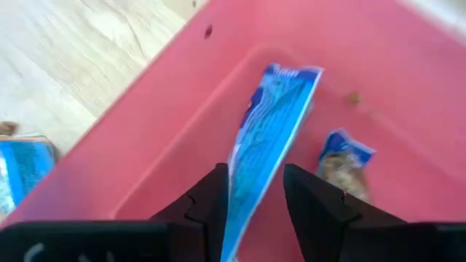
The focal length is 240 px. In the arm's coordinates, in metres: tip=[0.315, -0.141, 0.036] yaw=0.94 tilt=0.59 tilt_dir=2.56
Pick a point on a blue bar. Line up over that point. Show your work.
Blue bar: pixel (266, 138)
Spot straight below the gripper: (256, 172)
Offset right in the picture ~ 0.005 m
Offset up in the picture ~ 0.016 m
Picture right, in the arm's axes = (cos(yaw), sin(yaw)) = (cos(0.94), sin(0.94)) = (0.590, 0.808)
Picture up, in the arm's axes = (-sin(yaw), cos(yaw)) = (-0.808, 0.590)
Move = offset right * picture right + offset up * picture up = 0.005 * (0.590, 0.808) + 0.016 * (-0.808, 0.590) = (-0.010, 0.013) m
New position = tip + move = (0.315, -0.141) + (-0.010, 0.013) = (0.305, -0.128) m
Distance to move = sqrt((-0.010)**2 + 0.013**2) = 0.016 m
Lined up to begin with (within 0.02 m)? 0.016 < 0.02, so yes
